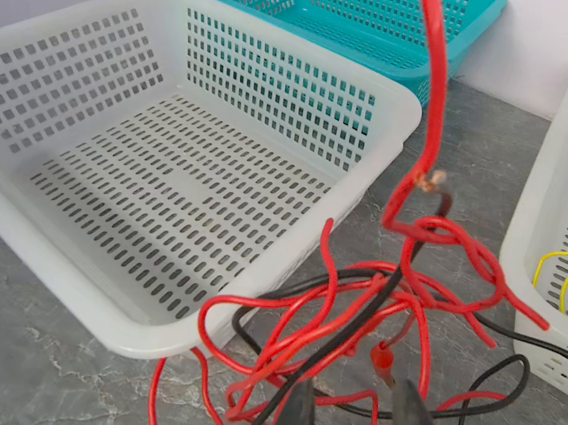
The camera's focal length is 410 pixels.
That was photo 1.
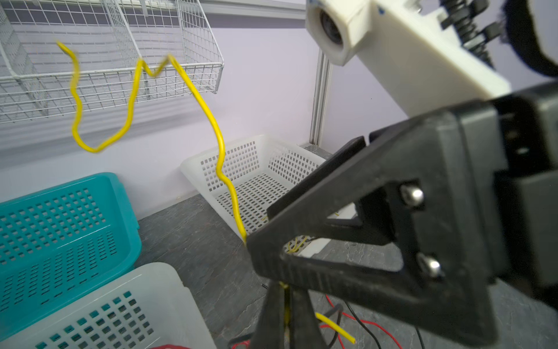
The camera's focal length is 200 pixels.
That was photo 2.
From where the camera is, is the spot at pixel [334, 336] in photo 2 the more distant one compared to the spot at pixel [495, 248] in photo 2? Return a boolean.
true
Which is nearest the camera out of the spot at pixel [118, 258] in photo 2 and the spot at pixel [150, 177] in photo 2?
the spot at pixel [118, 258] in photo 2
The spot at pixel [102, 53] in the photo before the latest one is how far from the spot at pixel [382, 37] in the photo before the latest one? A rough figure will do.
0.37 meters
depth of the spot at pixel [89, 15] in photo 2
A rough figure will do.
0.30 meters
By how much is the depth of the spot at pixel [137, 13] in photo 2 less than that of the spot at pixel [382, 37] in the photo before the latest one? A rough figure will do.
0.25 meters
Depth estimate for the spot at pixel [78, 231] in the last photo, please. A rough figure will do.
0.39 meters
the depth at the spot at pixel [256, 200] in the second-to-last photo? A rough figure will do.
0.39 meters
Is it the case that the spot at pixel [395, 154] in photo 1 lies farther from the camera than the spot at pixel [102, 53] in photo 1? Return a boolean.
false
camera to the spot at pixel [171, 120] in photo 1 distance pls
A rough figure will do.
0.47 meters
